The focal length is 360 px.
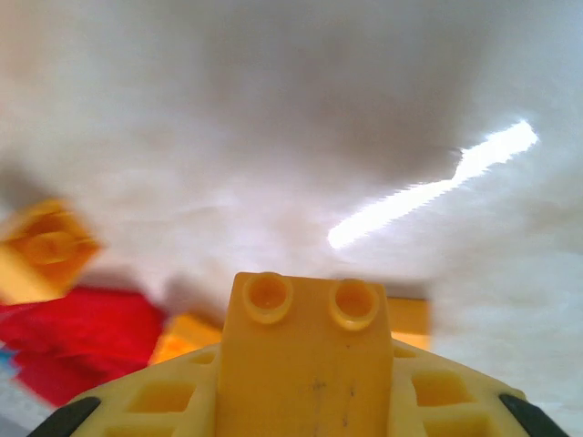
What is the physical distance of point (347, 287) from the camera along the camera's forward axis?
0.219 ft

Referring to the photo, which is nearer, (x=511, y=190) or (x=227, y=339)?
(x=227, y=339)

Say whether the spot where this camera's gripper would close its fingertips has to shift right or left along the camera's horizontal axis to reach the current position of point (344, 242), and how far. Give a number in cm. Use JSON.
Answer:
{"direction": "right", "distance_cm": 1.8}

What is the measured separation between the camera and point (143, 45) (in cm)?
9.8

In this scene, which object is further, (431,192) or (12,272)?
(12,272)

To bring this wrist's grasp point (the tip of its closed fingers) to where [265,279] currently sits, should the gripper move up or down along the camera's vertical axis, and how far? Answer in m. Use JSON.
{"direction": "up", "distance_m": 0.025}

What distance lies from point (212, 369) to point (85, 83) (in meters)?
0.097

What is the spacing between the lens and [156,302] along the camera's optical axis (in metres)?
0.191

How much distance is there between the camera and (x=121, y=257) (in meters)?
0.172

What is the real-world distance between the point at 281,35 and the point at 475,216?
0.073 metres

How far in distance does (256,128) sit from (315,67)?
25 mm

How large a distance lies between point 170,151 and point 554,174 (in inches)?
4.41

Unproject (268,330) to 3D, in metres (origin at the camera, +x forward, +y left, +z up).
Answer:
(0.062, 0.004, -0.019)

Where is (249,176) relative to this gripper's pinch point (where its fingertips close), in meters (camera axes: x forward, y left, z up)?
(0.025, 0.015, 0.051)

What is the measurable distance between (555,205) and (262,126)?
0.083 meters

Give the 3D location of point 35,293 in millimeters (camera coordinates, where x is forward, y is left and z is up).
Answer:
(148, 107, -30)

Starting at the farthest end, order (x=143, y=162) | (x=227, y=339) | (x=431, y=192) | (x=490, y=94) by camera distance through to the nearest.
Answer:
(x=143, y=162)
(x=431, y=192)
(x=490, y=94)
(x=227, y=339)

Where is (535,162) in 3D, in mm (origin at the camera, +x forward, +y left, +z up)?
(89, -61, 15)

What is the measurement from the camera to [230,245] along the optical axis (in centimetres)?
14.3

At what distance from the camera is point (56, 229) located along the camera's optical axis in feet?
0.503

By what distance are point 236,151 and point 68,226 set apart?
0.096m

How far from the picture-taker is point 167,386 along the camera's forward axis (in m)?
0.068

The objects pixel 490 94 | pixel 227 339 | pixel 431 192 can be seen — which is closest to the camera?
pixel 227 339

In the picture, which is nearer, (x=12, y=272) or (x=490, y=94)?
(x=490, y=94)

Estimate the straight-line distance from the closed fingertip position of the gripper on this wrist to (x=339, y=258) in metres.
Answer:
0.047

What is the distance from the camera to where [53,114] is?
0.124m

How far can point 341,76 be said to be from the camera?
89mm
